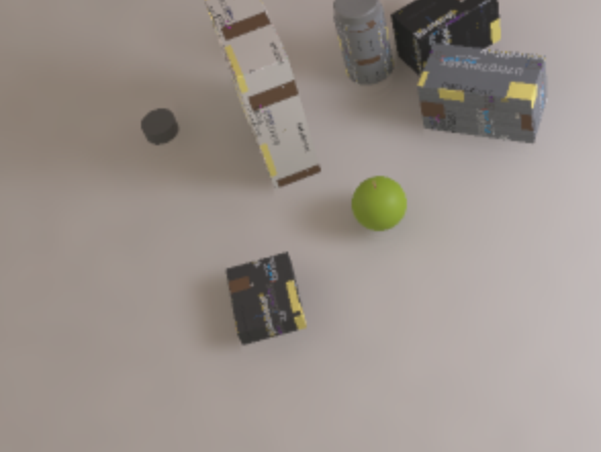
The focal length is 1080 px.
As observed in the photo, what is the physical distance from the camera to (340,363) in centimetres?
112.7

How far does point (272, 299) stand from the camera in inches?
45.63

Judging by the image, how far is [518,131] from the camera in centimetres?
123.7

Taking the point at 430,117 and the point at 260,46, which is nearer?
the point at 260,46

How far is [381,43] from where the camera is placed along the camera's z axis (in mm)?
1301

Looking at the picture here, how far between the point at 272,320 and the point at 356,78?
1.178 ft

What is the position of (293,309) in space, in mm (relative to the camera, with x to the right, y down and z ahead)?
(-7, 88, 1146)

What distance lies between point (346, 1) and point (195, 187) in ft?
0.944

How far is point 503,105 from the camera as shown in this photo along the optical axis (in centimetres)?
120.8

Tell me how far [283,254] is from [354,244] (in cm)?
8.3

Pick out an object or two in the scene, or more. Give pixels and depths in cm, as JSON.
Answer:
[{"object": "jar", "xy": [362, 35], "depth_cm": 127.8}, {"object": "box", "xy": [262, 80], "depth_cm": 114.6}]

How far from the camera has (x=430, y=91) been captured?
1232 mm

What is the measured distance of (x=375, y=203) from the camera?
117.4 cm

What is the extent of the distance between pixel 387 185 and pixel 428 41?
0.211m

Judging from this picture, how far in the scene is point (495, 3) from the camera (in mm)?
1303

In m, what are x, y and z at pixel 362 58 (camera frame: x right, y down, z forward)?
(0.076, -0.204, 1.308)

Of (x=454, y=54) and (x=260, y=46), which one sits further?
(x=454, y=54)
